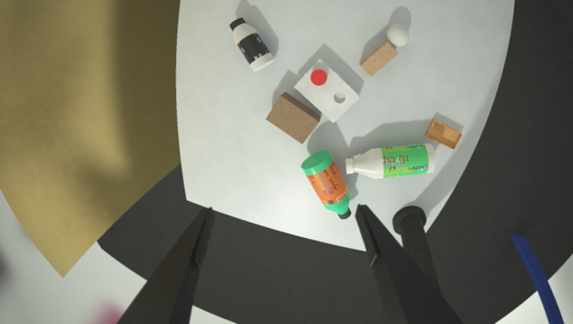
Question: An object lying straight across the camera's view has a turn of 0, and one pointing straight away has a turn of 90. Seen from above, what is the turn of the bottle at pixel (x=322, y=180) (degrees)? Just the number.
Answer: 59

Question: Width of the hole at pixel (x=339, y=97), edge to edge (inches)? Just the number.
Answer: 0.8

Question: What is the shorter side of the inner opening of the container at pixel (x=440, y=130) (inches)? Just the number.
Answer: 1.4

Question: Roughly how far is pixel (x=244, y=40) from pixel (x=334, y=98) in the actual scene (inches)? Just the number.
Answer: 7.6

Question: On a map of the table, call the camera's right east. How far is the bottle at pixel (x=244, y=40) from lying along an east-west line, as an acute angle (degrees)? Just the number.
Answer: 58

